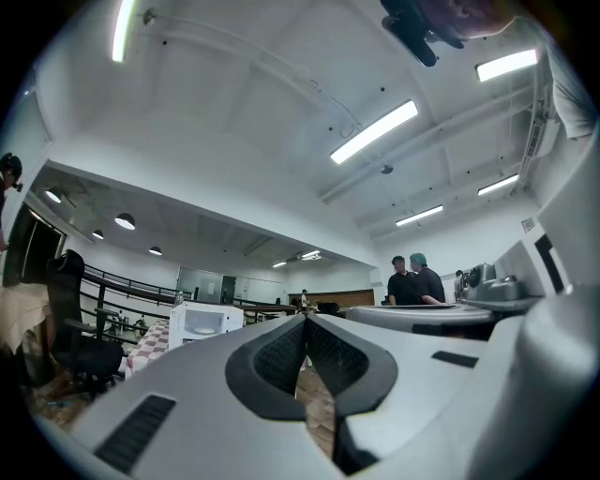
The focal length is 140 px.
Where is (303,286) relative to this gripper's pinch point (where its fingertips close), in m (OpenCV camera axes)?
(0.077, 1.917, 6.306)

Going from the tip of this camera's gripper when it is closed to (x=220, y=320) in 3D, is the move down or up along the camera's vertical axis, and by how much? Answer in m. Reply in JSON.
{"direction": "down", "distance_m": 0.531}

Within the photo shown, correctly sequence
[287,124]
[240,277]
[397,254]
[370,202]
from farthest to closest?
[240,277] → [397,254] → [370,202] → [287,124]

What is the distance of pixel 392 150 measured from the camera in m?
2.05

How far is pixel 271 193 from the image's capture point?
2476mm

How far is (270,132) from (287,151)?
19.13 inches

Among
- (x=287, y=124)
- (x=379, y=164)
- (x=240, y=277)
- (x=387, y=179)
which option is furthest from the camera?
(x=240, y=277)

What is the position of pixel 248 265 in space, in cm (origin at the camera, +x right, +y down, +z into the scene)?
(-243.2, 101.1, 630.3)

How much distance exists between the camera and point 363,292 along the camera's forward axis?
4868mm

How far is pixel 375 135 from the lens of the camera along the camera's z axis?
1.32m

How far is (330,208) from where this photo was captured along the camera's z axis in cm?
357.3

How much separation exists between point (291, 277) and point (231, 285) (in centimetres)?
276.3

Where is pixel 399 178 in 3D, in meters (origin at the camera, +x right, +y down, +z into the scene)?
(2.231, -1.489, 2.675)

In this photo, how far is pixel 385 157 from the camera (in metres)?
2.24

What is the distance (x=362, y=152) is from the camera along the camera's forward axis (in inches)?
89.07

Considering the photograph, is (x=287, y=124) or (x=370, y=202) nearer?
(x=287, y=124)

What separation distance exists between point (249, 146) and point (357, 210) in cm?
320.1

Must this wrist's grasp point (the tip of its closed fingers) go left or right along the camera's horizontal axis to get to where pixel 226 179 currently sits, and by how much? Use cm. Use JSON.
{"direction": "left", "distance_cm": 119.4}

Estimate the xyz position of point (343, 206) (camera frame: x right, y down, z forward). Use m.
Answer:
(1.176, -1.044, 3.797)

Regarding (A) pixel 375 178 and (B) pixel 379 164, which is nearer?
(B) pixel 379 164

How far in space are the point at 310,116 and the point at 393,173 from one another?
2074 millimetres

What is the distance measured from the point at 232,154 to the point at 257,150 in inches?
23.04

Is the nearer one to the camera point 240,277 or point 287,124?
point 287,124

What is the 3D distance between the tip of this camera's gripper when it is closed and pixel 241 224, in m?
2.18

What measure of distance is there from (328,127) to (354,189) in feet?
5.28

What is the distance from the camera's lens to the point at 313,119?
1.91 metres

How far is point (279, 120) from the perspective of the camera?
195.8cm
